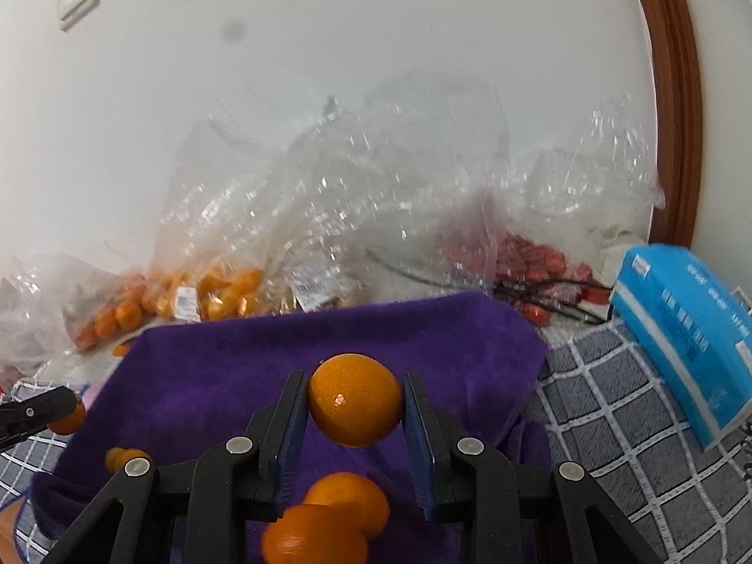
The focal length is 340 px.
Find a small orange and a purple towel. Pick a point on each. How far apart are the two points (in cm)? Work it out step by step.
Small orange: pixel (356, 403), depth ≈ 9.9 cm
Purple towel: pixel (186, 388), depth ≈ 27.1 cm
Offset across the image ≈ 15.8 cm
Depth offset = 27.1 - 9.9 = 17.2 cm
Straight-line distance = sqrt(offset across the image^2 + depth offset^2) = sqrt(15.8^2 + 17.2^2) = 23.4 cm
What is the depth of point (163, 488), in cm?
6.3
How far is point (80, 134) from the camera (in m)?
0.34
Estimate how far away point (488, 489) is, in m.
0.06
